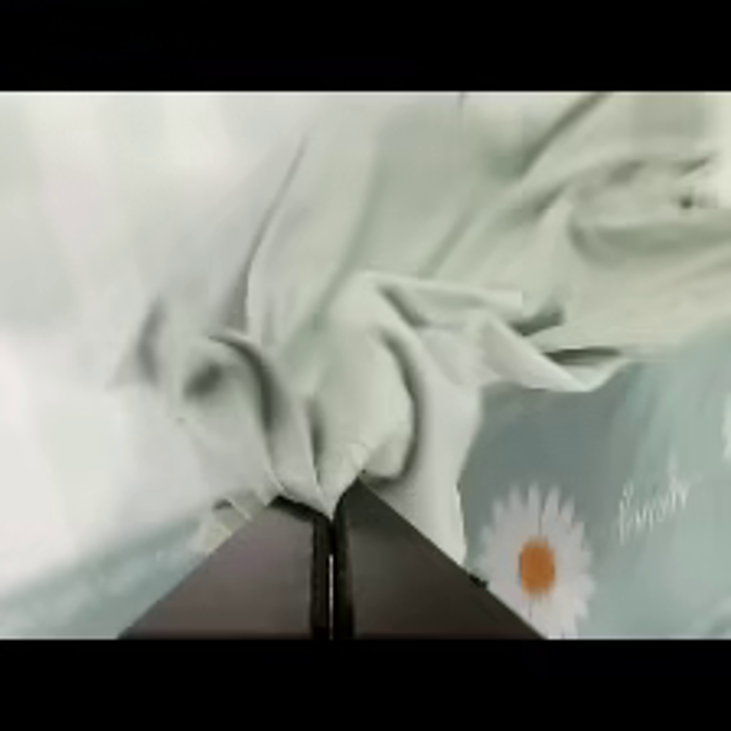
Find the distance between the spot at pixel x=256, y=230 and the camera. A rough figure will do. Tell me briefly.
Answer: Its depth is about 499 millimeters.
Quick one: depth of the spot at pixel x=102, y=396? A rough figure will do. Tell me briefly.
Answer: I'd estimate 451 millimeters.
Give me the direct distance from the spot at pixel x=102, y=396 to the spot at pixel x=119, y=442. A rough figure will do. Tell me briefly.
Answer: Straight line: 28 millimeters.
How far is the spot at pixel x=122, y=527 from me, looking through this camera? A rough figure will do. Tell me briefly.
Answer: The spot at pixel x=122, y=527 sits about 453 millimeters away.
For this image, is the spot at pixel x=102, y=334 less than 300 millimeters away from the camera? Answer yes or no.
Answer: no
I'm checking: the spot at pixel x=119, y=442 further than 1000 millimeters from the camera? Answer yes or no.
Answer: no
